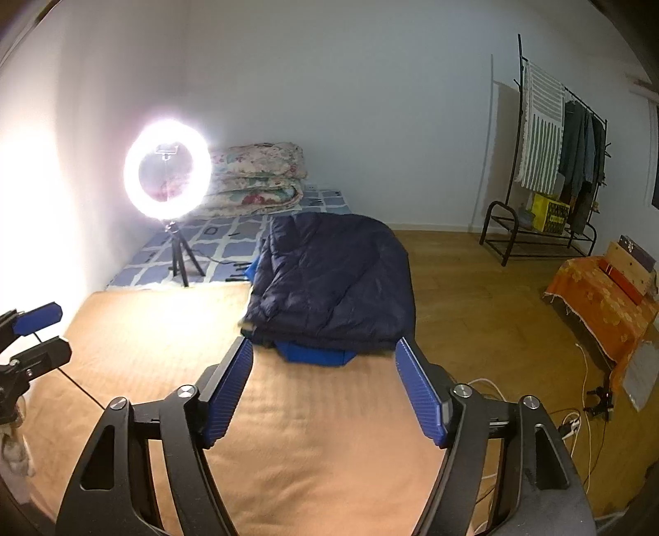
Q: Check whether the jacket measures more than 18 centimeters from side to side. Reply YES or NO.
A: YES
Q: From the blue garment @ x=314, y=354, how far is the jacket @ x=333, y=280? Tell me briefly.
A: ~12.4 centimeters
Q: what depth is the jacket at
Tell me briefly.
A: Maybe 41.3 centimeters.
